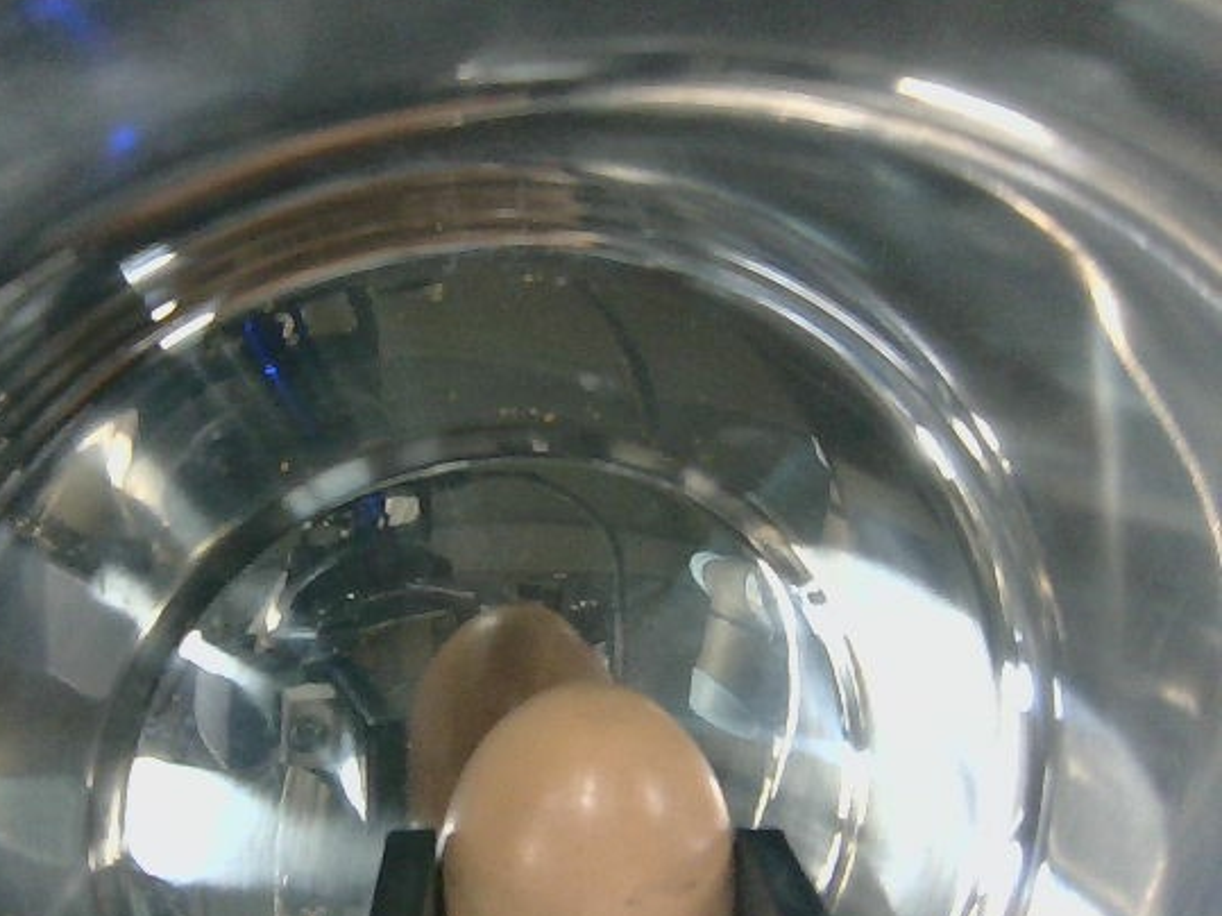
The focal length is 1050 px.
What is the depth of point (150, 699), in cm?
17.6
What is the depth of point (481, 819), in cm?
13.9
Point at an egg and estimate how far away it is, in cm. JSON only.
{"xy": [583, 835], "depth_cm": 13.4}
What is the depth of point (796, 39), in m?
0.10
